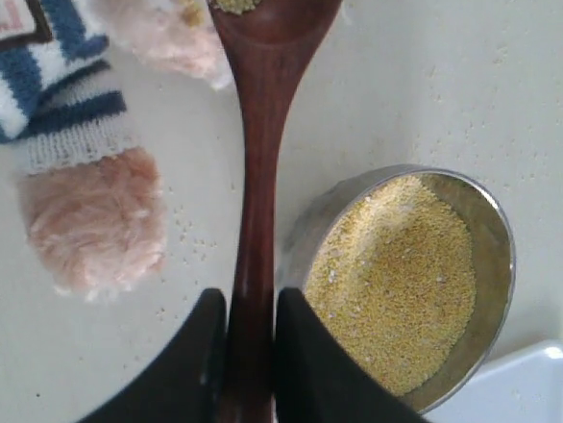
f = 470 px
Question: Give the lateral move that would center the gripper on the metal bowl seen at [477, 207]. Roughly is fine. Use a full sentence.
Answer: Compared with the fingertips, the metal bowl seen at [477, 207] sits off to the side by 12 cm to the right.

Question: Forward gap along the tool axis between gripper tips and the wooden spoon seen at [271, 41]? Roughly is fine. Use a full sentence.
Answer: The gripper's remaining advance to be level with the wooden spoon seen at [271, 41] is 2 cm.

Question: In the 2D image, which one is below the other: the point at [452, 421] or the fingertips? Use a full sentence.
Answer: The point at [452, 421] appears below the fingertips in the 2D image.

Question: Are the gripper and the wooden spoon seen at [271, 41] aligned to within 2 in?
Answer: no

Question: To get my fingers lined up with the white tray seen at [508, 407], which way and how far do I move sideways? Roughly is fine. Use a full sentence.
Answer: Measured left/right from the fingertips, the white tray seen at [508, 407] sits 21 cm to the right.

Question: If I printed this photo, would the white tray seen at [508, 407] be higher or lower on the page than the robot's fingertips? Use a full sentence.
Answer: The white tray seen at [508, 407] is lower in the photo.

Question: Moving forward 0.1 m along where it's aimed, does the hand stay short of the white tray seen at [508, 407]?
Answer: yes

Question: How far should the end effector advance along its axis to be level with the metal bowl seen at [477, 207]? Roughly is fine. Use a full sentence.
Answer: The remaining forward travel before the fingers are even with the metal bowl seen at [477, 207] is 14 cm.

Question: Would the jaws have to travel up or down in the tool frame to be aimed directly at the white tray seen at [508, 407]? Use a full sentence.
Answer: In the gripper's own frame, pointing straight at the white tray seen at [508, 407] requires the gripper to move down.

